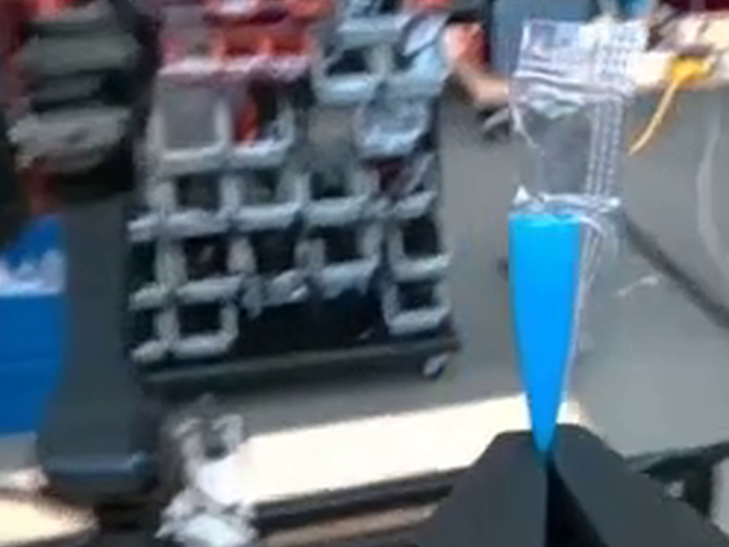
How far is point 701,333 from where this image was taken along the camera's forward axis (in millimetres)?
2731

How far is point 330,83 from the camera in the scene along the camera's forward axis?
2.222 metres

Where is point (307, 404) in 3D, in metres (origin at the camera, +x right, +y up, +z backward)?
(-0.139, -0.332, -2.407)

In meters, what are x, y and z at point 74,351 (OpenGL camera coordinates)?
(-0.183, -0.050, -0.621)

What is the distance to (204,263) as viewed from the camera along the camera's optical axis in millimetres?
2359

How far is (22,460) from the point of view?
2.295m

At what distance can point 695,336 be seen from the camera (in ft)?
8.907

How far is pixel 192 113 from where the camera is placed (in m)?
2.246

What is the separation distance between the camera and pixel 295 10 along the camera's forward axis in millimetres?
2189

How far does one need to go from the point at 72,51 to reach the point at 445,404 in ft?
7.006

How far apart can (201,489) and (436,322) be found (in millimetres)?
1799

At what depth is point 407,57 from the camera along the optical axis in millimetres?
2241

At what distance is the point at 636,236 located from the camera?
3.380 meters

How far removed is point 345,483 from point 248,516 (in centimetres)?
8.7

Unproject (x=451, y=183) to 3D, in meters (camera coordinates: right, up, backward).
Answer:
(0.364, 0.364, -3.887)
